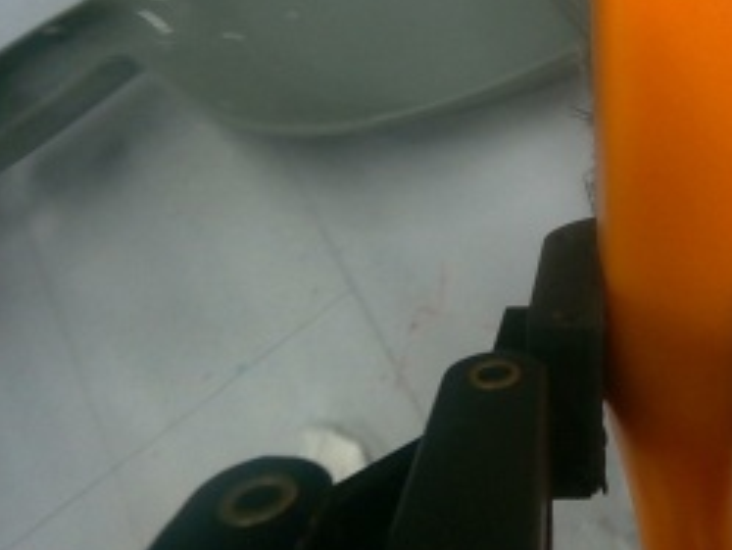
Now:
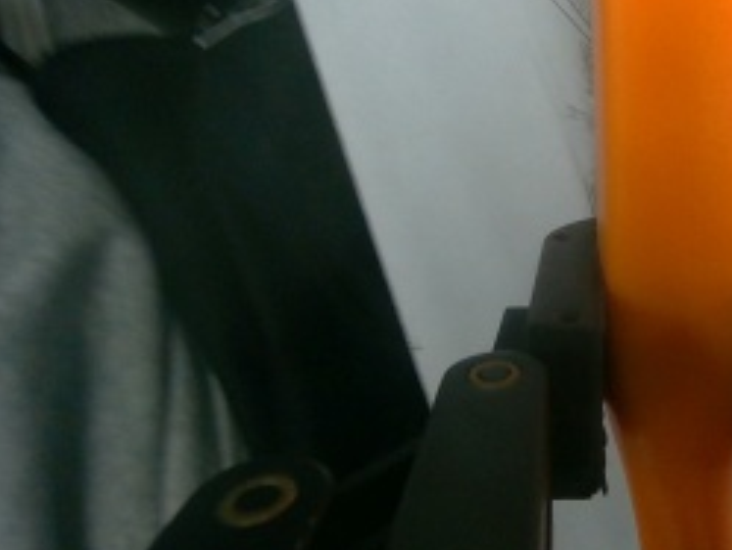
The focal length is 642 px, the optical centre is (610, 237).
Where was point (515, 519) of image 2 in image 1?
on the gripper
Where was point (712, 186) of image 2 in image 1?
moved
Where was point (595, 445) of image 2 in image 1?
on the gripper
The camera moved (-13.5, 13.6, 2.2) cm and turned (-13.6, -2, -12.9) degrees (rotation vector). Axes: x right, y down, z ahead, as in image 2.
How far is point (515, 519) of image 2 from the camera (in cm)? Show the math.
Same point in image 1: it moves with the camera, so can't triangulate
Depth by eye ≈ 5.1 cm
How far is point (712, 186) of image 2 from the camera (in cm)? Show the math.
Same point in image 1: it moved, so can't triangulate
Depth by eye ≈ 7.9 cm
